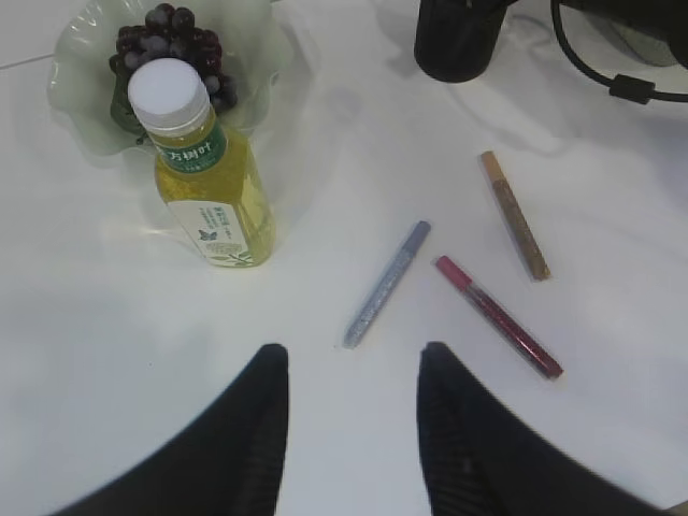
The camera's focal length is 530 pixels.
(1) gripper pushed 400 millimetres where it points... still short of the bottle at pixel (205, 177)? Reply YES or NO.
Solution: NO
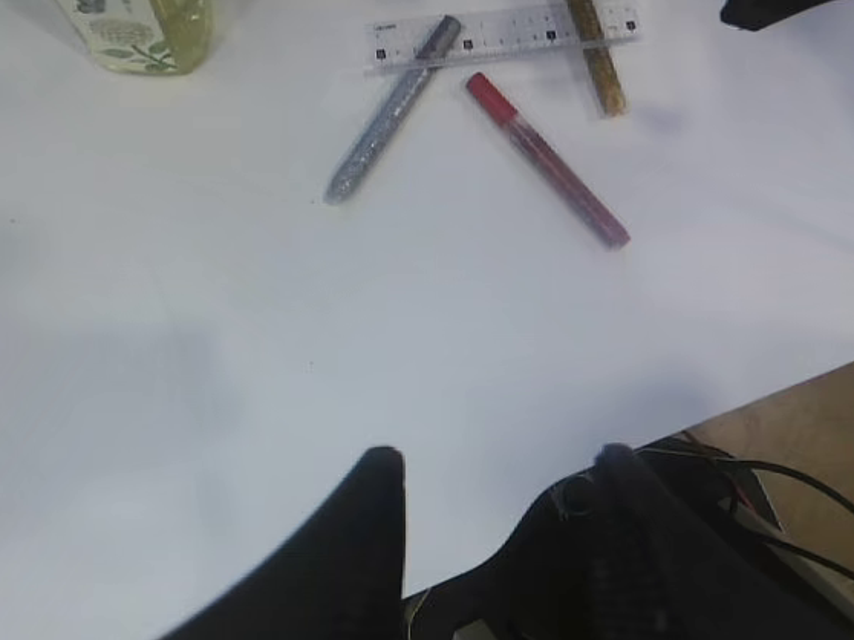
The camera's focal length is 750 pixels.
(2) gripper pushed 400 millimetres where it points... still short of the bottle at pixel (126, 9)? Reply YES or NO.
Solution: NO
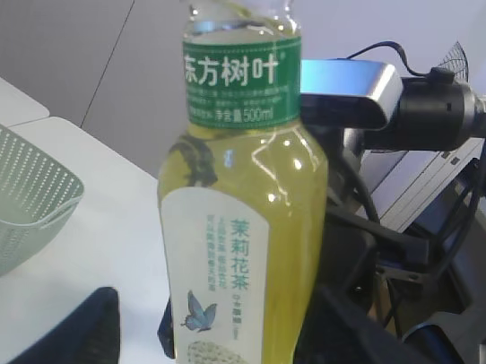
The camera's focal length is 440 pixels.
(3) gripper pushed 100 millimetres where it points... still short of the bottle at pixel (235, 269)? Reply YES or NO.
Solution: NO
